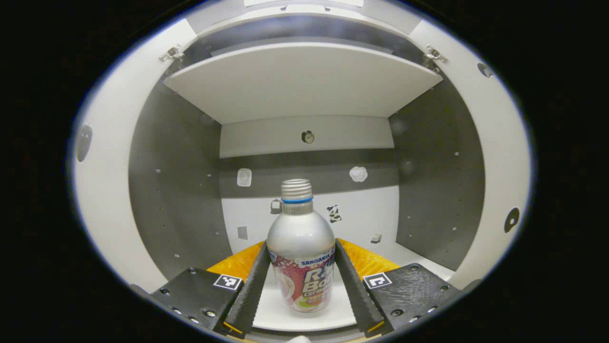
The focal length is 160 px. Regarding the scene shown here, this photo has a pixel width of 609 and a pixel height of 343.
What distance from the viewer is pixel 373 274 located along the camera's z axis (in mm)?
73

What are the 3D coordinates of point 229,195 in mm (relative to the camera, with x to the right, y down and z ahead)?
(-184, 59, 339)

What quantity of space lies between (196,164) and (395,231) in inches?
21.19

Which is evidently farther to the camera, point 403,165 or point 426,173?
point 403,165

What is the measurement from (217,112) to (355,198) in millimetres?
405

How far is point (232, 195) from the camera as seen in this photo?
1.114 feet

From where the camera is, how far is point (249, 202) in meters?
0.341

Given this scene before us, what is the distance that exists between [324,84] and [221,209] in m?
0.389

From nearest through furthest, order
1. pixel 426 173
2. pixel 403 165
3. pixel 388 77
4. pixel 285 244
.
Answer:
pixel 285 244
pixel 388 77
pixel 426 173
pixel 403 165

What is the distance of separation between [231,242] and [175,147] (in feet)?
0.970

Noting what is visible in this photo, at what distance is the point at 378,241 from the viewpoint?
0.354 metres

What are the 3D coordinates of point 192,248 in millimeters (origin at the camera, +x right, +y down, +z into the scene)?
(-199, 151, 183)

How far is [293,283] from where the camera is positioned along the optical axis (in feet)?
0.324

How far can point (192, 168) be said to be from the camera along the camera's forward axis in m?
0.235

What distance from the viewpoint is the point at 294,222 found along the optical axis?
0.110 metres

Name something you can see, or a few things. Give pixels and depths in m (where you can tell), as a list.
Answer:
- white cabinet shelf (304, 319)
- silver bottle (301, 247): 0.098 m

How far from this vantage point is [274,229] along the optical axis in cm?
11.2

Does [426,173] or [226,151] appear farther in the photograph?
[226,151]
